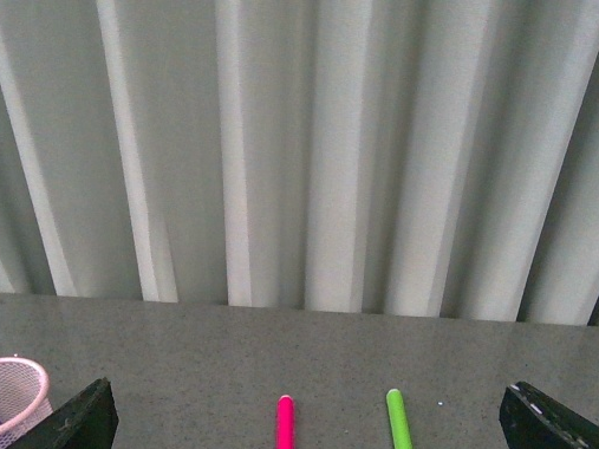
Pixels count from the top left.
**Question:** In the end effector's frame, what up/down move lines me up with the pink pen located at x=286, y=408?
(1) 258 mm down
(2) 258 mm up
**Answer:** 1

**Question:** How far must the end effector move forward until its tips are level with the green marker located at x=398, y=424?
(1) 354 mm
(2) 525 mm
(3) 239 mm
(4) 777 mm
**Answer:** 3

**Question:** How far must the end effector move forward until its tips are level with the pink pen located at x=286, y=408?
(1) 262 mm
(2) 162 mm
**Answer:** 1

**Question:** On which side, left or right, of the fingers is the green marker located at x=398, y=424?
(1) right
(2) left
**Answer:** 1

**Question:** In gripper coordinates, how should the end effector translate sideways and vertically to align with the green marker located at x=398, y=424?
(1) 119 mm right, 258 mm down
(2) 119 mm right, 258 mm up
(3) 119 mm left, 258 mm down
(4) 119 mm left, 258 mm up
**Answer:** 1

